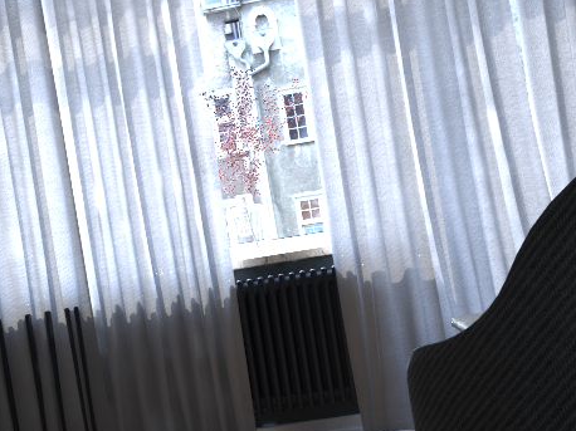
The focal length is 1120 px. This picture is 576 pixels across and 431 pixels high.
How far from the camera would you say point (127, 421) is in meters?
4.84

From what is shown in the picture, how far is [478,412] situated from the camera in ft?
4.71

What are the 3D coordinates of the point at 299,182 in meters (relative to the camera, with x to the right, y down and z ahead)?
(0.05, -0.15, 5.23)

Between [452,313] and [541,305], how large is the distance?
11.1ft

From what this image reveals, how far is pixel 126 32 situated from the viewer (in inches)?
194

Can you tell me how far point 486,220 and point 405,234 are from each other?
330 millimetres

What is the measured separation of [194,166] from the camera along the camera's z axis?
484 cm

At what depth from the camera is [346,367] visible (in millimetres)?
4808

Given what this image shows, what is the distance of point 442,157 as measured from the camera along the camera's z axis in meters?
4.79

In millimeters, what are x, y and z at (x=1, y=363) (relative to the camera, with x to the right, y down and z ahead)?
(-1296, 668, 4934)

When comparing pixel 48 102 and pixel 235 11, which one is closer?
pixel 48 102

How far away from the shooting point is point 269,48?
5.28 metres

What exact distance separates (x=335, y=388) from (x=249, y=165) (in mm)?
1092

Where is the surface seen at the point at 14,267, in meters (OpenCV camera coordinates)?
(-1.23, 0.23, 4.94)

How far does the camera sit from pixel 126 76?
4.88 meters

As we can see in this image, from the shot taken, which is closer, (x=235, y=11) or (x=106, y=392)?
(x=106, y=392)

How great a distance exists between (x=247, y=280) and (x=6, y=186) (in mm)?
1172

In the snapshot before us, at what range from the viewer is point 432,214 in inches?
186

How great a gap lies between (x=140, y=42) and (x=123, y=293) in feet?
3.58

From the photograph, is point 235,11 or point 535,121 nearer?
point 535,121

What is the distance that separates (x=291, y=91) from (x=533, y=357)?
13.0ft
